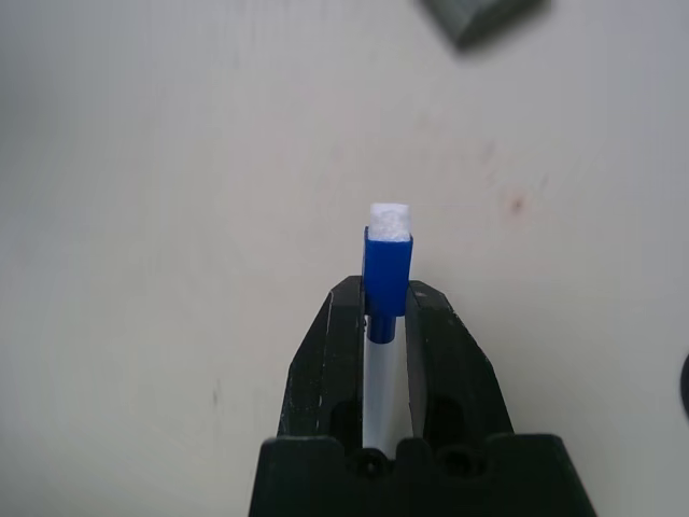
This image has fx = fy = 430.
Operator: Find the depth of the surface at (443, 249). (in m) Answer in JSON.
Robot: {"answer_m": 0.198}
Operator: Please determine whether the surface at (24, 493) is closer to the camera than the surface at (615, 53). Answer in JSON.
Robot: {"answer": true}
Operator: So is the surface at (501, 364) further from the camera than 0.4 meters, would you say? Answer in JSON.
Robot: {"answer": false}
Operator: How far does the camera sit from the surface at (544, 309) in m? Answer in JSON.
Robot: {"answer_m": 0.197}
